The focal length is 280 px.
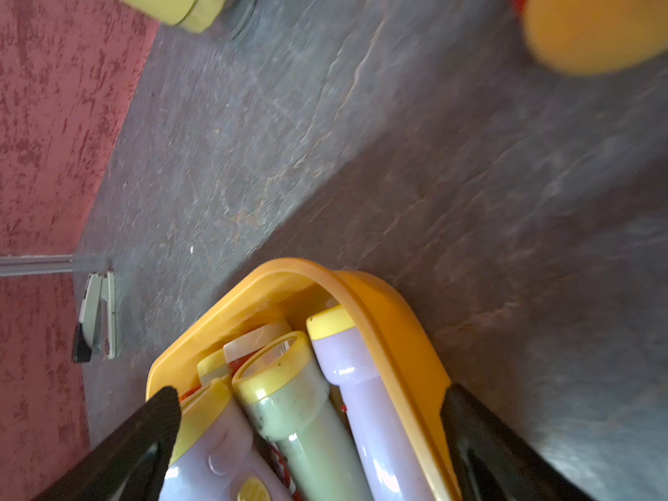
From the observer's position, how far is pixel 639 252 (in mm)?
111

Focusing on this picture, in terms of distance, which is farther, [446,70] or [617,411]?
[446,70]

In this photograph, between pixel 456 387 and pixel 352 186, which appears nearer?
pixel 456 387

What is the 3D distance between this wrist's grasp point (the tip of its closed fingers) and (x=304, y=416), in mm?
49

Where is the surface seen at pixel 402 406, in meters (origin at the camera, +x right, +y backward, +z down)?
(0.021, -0.093, 0.046)

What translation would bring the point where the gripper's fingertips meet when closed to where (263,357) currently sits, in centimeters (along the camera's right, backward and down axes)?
(-3.0, -5.7, 0.6)

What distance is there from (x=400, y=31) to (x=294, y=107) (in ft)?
0.271

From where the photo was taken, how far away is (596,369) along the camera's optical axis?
0.118 m

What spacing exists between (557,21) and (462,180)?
0.231ft

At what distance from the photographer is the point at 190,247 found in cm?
30.6

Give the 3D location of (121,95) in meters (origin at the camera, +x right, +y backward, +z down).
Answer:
(-0.354, -0.430, -0.241)

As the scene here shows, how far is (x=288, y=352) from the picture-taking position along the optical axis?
5.60 inches

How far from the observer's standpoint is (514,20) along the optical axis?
0.128 metres

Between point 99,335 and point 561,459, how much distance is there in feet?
2.079

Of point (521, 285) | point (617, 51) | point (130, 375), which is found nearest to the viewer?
point (617, 51)

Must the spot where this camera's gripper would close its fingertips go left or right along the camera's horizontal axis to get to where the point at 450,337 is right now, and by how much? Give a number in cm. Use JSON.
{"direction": "right", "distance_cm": 6.6}

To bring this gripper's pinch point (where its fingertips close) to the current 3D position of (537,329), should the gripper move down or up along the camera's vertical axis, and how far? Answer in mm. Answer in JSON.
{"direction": "up", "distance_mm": 18}

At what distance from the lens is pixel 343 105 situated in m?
0.181

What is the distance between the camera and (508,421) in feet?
0.439

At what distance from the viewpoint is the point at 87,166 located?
0.517 meters

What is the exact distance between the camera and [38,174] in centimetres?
48.2

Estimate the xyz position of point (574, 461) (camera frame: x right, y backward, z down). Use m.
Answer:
(0.093, -0.122, 0.077)

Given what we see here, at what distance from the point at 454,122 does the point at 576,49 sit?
7.1 centimetres

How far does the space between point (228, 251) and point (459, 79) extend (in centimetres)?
21.7

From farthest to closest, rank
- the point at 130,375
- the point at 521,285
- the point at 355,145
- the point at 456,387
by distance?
the point at 130,375 > the point at 355,145 > the point at 521,285 > the point at 456,387

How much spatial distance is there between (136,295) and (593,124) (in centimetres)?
51.7

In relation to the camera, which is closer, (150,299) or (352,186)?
(352,186)
